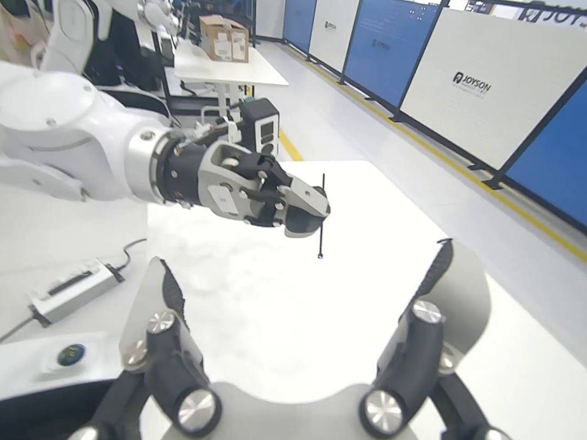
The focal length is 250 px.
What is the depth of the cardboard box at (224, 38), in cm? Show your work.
Actual span ≈ 27.0 cm
Endpoints: (201, 38), (248, 38)
Apparent span = 248 − 201 = 47 px
Depth = focal length × actual span / apparent span = 250 × 27.0 / 47 = 143.6 cm
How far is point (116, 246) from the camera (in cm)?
119.8
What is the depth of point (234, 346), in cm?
30.4
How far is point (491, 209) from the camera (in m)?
1.891
